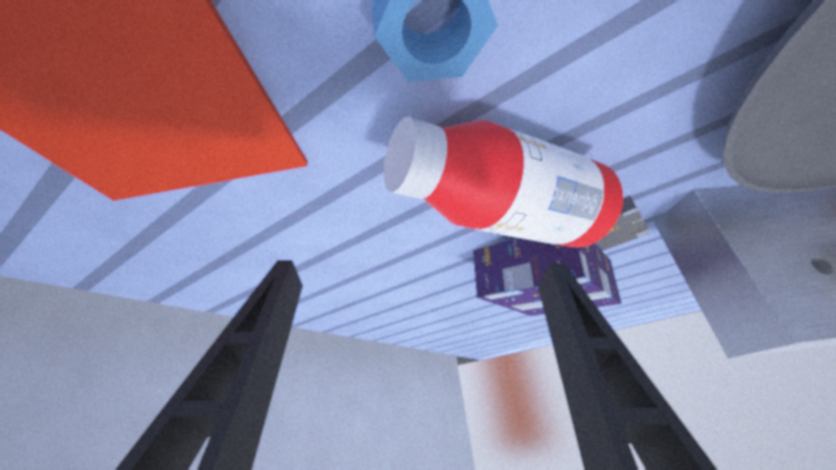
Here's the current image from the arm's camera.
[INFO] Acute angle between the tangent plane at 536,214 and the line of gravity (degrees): 70
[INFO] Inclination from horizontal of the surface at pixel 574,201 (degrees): 44
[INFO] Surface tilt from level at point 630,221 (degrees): 0
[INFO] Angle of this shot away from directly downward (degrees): 60
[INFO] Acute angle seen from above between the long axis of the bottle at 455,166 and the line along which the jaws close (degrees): 28
